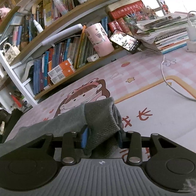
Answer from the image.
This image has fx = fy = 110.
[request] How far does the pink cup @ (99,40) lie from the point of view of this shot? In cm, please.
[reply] about 47.6 cm
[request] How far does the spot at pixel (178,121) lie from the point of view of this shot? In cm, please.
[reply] about 12.6 cm
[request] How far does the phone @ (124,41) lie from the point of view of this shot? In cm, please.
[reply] about 48.4 cm
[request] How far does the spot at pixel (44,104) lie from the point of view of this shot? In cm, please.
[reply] about 55.8 cm
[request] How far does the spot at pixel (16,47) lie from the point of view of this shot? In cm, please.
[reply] about 51.6 cm
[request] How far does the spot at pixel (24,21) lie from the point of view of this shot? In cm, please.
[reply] about 45.6 cm
